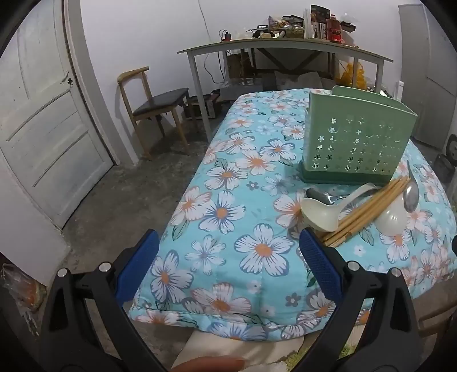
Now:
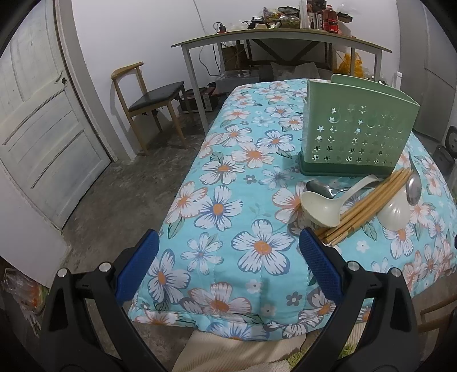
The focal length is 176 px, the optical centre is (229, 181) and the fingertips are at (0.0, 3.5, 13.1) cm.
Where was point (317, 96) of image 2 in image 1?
[318, 107]
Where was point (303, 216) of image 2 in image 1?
[303, 222]
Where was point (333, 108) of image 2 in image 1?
[334, 118]
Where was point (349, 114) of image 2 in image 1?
[348, 124]
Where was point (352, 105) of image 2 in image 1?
[351, 116]
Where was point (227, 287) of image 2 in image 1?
[229, 287]
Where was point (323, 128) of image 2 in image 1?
[324, 138]
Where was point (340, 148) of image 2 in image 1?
[339, 157]
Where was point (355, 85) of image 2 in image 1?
[355, 97]
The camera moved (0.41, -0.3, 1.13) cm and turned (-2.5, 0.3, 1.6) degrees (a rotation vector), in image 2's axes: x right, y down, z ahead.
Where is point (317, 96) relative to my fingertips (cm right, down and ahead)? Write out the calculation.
In image 1: (318, 107)
Lens distortion: too large to triangulate
Depth by eye ≈ 16.5 cm
Right of the camera ≈ 10.1 cm
Down from the camera ≈ -9.8 cm
From the fingertips = (right, down, depth) - fingertips = (10.1, -9.8, 16.5) - (0.0, 3.5, 13.1) = (10.1, -13.3, 3.4) cm
If I closed now, would that point be between the fingertips? no
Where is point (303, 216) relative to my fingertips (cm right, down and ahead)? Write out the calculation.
In image 1: (303, 222)
Lens distortion: small
Corrected for the turn = (303, 222) rotated by (2.5, -0.3, -1.6) degrees = (302, 212)
Parallax in y = 212 - 216 = -4 px, too small to triangulate
Depth by eye ≈ 20.5 cm
Right of the camera ≈ 9.4 cm
Down from the camera ≈ 4.4 cm
From the fingertips = (right, down, depth) - fingertips = (9.4, 4.4, 20.5) - (0.0, 3.5, 13.1) = (9.4, 0.9, 7.4) cm
If I closed now, would that point be between the fingertips? no
